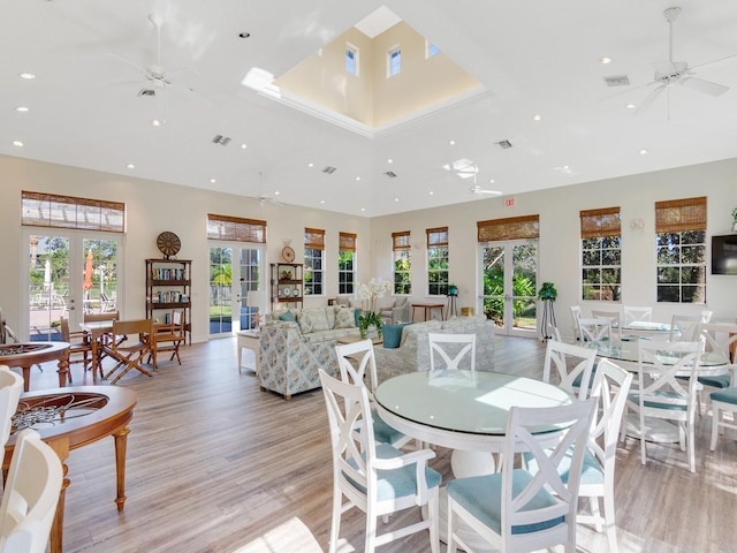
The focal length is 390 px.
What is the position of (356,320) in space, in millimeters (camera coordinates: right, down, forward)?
(-216, 790, 6883)

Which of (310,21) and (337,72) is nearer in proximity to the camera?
(310,21)

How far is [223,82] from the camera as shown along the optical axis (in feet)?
17.3

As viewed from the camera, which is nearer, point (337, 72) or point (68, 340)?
point (68, 340)

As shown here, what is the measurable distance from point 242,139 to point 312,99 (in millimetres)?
1488

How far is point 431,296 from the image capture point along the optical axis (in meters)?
11.2

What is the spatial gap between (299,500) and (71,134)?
266 inches

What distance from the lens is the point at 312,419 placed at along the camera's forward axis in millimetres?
3924

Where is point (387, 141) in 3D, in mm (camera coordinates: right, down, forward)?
(382, -2719, 7758)

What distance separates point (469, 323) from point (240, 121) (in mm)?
4984

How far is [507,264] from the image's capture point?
965cm

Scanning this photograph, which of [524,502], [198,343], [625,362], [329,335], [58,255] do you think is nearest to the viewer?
[524,502]

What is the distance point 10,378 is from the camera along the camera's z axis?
162cm

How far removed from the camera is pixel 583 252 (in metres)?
8.48

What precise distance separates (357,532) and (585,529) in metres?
1.33

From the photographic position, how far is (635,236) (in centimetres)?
770

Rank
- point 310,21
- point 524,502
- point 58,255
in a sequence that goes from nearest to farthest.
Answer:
point 524,502
point 310,21
point 58,255

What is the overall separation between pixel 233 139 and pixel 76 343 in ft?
13.9

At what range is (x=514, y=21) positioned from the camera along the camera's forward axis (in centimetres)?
405

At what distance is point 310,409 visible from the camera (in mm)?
4227

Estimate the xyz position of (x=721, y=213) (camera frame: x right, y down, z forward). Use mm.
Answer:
(6153, -1094, 6730)

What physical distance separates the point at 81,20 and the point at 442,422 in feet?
16.8
